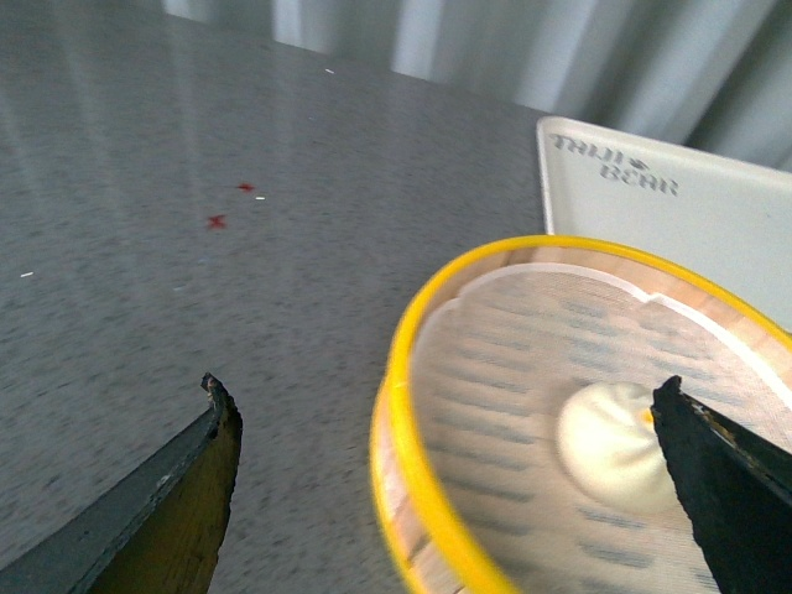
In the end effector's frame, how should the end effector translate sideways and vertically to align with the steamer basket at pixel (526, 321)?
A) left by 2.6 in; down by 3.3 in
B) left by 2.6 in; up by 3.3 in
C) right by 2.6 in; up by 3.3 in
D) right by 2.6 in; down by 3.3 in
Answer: D
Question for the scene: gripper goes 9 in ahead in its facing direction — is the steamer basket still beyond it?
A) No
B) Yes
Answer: A
